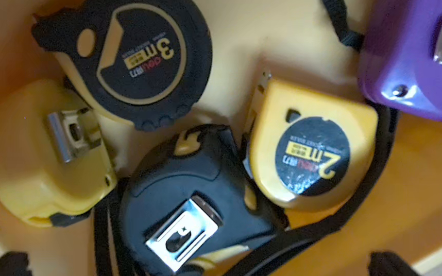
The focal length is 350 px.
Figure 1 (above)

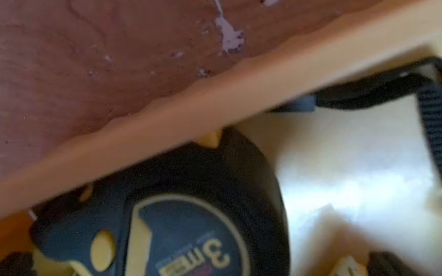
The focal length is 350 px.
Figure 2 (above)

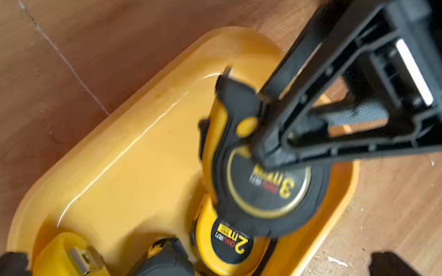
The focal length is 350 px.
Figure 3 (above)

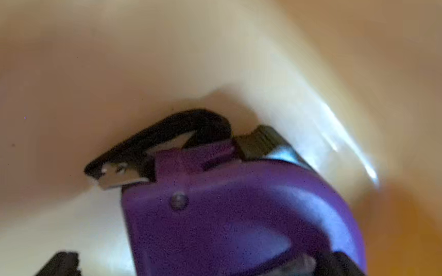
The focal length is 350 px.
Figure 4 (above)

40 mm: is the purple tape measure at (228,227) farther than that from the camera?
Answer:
yes
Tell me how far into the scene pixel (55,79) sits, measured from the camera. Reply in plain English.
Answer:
103 mm.
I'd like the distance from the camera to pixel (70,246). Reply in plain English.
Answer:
About 121 mm.
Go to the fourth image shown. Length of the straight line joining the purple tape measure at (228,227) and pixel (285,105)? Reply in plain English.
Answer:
My estimate is 44 mm.
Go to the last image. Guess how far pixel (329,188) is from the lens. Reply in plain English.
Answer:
Depth: 96 mm.
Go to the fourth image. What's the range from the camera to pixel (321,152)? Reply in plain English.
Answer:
It's about 124 mm away.
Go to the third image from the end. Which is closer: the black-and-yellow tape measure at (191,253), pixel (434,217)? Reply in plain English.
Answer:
The black-and-yellow tape measure at (191,253).
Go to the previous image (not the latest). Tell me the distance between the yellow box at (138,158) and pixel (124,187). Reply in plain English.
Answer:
That's roughly 25 mm.
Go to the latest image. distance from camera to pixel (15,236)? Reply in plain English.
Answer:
Depth: 117 mm.
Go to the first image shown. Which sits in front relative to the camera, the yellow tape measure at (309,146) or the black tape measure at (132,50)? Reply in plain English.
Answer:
The black tape measure.
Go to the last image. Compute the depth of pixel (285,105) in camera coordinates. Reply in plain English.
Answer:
Depth: 117 mm.
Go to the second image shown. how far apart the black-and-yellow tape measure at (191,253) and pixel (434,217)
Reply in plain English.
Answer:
Approximately 91 mm.
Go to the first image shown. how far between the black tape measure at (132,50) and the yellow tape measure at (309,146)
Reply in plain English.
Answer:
My estimate is 89 mm.
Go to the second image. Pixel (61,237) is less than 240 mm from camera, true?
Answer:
yes
